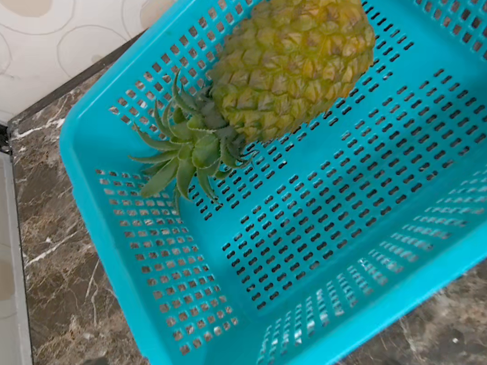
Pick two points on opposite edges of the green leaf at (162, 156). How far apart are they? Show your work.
Physical size ≈ 3.8 cm
Edges: (135, 160), (177, 155)
Size in pixels = √((177 - 135)² + (160 - 155)²) = 42 px
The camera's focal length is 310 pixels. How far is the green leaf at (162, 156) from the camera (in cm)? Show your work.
Depth = focal length × physical size / size in pixels = 310 × 3.8 / 42 = 28.0 cm
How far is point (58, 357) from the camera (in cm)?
35.5
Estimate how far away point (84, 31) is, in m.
0.40
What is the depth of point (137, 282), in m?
0.22
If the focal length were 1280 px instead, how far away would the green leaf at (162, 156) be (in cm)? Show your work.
Depth = focal length × physical size / size in pixels = 1280 × 3.8 / 42 = 115.8 cm
